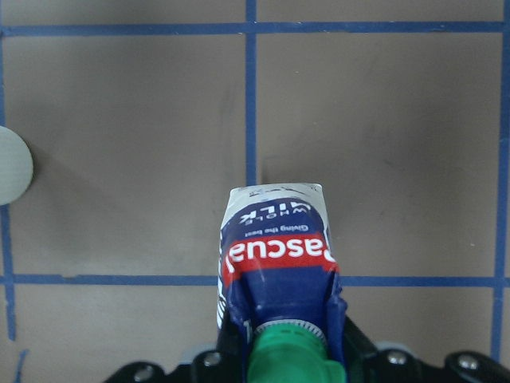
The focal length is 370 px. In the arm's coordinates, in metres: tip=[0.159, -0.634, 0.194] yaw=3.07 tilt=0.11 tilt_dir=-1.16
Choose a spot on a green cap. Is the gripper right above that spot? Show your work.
Green cap: pixel (287, 351)
Spot straight below the gripper: (284, 326)
Offset right in the picture ≈ 0.001 m
Offset up in the picture ≈ 0.004 m
Picture right, in the arm's axes = (cos(yaw), sin(yaw)) = (cos(3.07), sin(3.07)) = (-0.997, 0.072)
Picture up, in the arm's axes = (-sin(yaw), cos(yaw)) = (-0.072, -0.997)
Move = offset right * picture right + offset up * picture up = 0.001 * (-0.997, 0.072) + 0.004 * (-0.072, -0.997) = (-0.001, -0.004) m
New position = tip + move = (0.159, -0.634) + (-0.001, -0.004) = (0.158, -0.638) m
Distance to move = sqrt((-0.001)^2 + (-0.004)^2) = 0.004 m
Lined up (within 0.02 m)? 0.004 < 0.02, so yes
